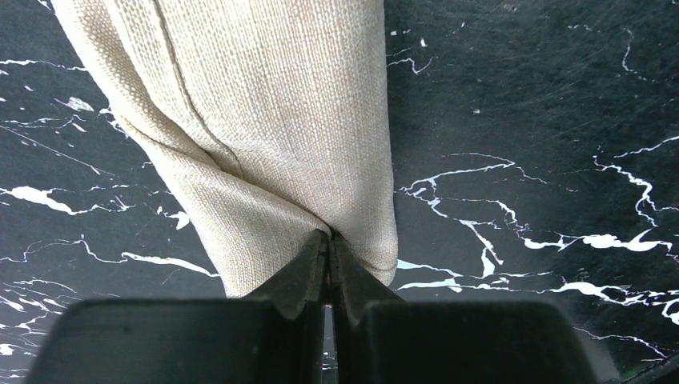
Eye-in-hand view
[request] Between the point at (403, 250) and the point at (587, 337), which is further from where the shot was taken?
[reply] the point at (587, 337)
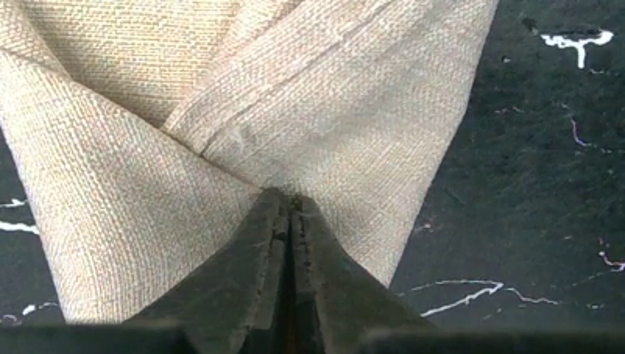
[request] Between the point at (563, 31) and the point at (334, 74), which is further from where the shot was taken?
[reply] the point at (563, 31)
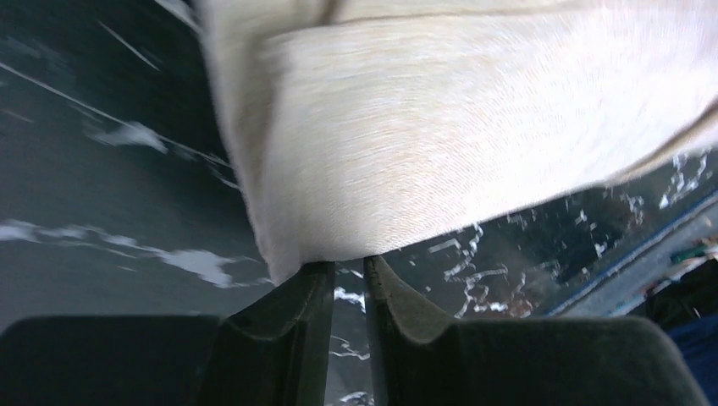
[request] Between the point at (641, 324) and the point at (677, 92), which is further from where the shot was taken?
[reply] the point at (677, 92)
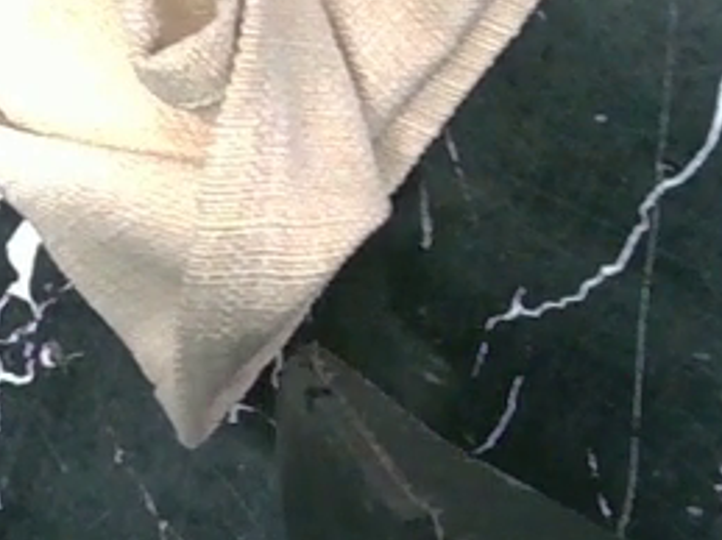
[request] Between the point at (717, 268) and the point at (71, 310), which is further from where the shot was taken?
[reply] the point at (71, 310)
